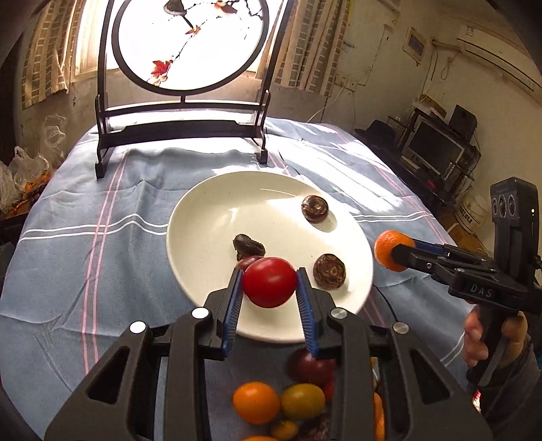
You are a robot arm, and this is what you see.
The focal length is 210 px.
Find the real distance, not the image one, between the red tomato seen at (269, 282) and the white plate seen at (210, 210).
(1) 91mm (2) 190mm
2
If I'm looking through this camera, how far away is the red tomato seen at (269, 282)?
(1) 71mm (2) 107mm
2
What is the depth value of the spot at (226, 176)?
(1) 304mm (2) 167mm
1
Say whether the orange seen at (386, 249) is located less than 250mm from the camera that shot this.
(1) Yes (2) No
1
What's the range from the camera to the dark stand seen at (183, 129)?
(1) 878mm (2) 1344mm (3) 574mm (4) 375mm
4
